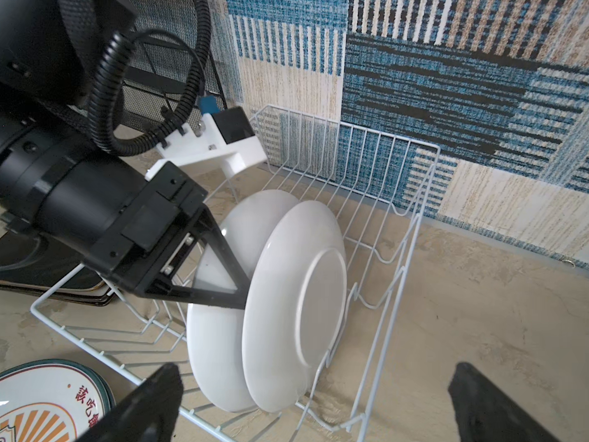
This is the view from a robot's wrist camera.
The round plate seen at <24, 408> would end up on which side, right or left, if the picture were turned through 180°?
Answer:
Right
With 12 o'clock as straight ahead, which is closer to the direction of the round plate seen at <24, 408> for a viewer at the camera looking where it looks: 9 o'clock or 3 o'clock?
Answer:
9 o'clock
